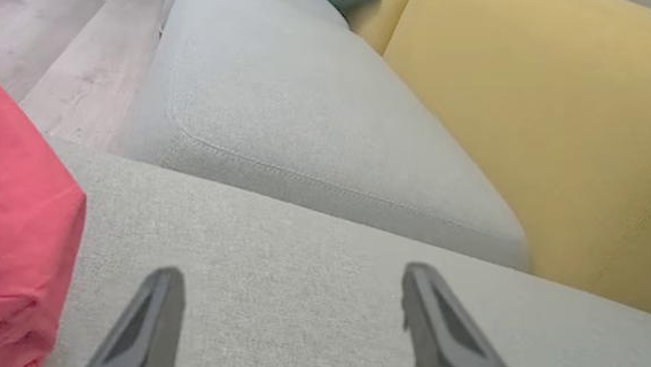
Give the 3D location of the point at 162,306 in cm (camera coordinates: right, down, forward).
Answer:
(-2.7, 2.1, 9.1)

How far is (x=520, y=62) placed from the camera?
3.522 ft

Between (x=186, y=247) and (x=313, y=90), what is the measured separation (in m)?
0.55

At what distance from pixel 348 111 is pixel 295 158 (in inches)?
7.84

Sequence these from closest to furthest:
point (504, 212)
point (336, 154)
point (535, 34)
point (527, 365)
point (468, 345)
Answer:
point (468, 345) < point (527, 365) < point (336, 154) < point (504, 212) < point (535, 34)

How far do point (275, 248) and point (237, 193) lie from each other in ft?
0.33

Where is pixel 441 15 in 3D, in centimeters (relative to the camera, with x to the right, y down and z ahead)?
(28.5, -41.1, 144.3)

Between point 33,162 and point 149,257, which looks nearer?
point 33,162

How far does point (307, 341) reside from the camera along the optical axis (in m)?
0.33

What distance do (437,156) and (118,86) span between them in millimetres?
1035

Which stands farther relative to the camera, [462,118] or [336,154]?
[462,118]

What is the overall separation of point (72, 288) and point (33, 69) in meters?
1.34

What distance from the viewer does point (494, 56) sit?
1159mm

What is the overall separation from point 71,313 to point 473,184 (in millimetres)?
683

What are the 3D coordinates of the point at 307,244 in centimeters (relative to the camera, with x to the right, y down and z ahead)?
(-1.4, 4.9, 44.0)

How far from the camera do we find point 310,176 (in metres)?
0.68

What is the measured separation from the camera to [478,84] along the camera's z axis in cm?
117.4

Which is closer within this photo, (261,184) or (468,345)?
(468,345)

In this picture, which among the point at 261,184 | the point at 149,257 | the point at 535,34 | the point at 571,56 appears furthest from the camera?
the point at 535,34

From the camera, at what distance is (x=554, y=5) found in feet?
3.50

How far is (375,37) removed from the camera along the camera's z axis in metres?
1.81

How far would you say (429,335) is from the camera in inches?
3.45

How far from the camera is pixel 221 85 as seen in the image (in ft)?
2.51
